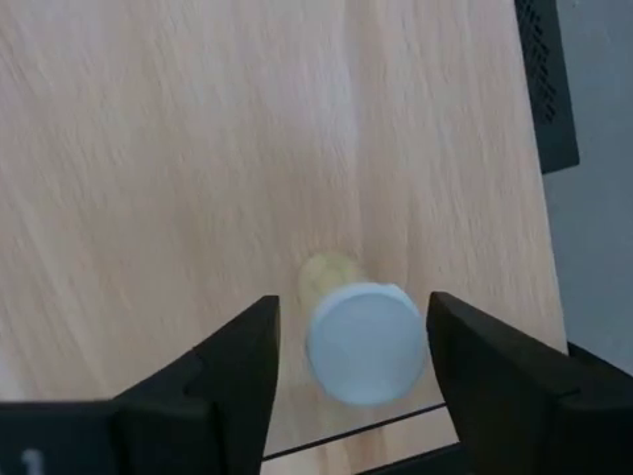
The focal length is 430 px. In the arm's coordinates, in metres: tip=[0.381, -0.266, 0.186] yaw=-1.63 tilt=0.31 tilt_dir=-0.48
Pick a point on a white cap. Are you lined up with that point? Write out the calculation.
White cap: at (364, 339)
Going straight down, the gripper lands at: (355, 314)
Gap right in the image: about -0.002 m
Gap up in the image: about -0.001 m
Image right, in the arm's axes = (cos(yaw), sin(yaw)) = (cos(-1.63), sin(-1.63)) = (-0.059, -0.998)
Image up, in the arm's axes = (-sin(yaw), cos(yaw)) = (0.998, -0.059)
Move = gap right * image right + gap up * image up = -0.002 * (-0.059, -0.998) + (-0.001) * (0.998, -0.059) = (-0.001, 0.002) m
Target = tip + move = (0.381, -0.266) + (-0.001, 0.002) = (0.380, -0.264) m
Distance to move = sqrt((-0.001)^2 + 0.002^2) = 0.002 m
Lined up (within 0.02 m)? 0.002 < 0.02, so yes
